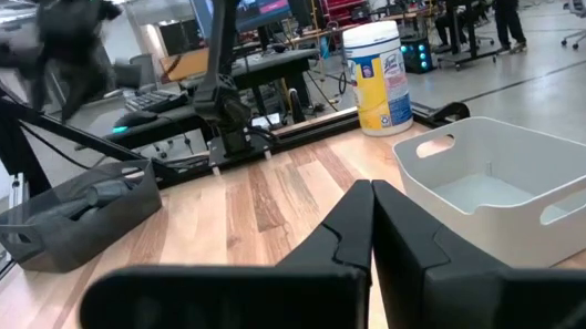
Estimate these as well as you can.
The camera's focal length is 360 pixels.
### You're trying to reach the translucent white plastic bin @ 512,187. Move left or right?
I'd say right.

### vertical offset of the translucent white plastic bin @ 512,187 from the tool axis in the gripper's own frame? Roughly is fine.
Go 16 cm down.

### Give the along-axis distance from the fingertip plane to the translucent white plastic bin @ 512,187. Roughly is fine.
Something like 29 cm.

